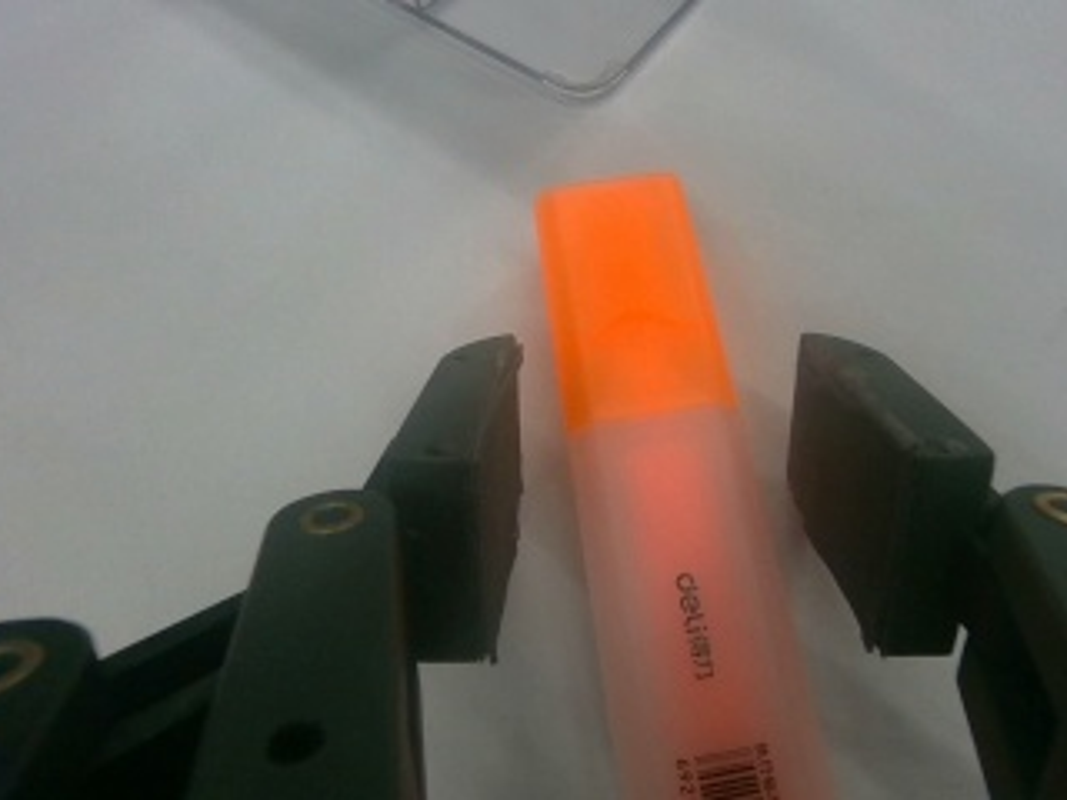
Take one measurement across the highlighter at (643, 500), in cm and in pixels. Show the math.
True size ≈ 2.4 cm
Opposite edges: (578, 512), (755, 481)
Apparent size = √((755 - 578)² + (512 - 481)²) = 180 px
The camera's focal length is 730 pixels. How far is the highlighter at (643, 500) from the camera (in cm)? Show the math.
Depth = focal length × true size / apparent size = 730 × 2.4 / 180 = 9.7 cm
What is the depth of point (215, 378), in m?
0.12
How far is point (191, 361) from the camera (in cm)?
11.8
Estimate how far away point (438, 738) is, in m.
0.10
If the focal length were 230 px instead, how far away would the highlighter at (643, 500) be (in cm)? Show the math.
Depth = focal length × true size / apparent size = 230 × 2.4 / 180 = 3.1 cm
